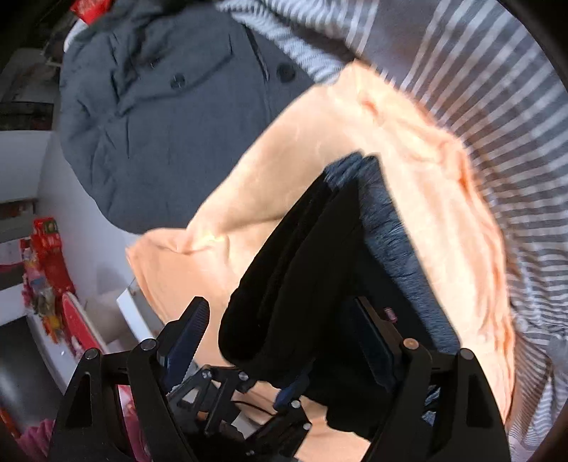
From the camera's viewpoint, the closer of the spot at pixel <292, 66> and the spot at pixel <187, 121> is the spot at pixel <292, 66>.
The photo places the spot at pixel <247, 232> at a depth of 22.9 centimetres.
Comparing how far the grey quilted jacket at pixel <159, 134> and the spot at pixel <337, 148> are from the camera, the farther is the grey quilted jacket at pixel <159, 134>.
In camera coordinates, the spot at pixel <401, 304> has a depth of 17.8 centimetres.
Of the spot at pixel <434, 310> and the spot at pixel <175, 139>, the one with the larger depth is the spot at pixel <175, 139>.
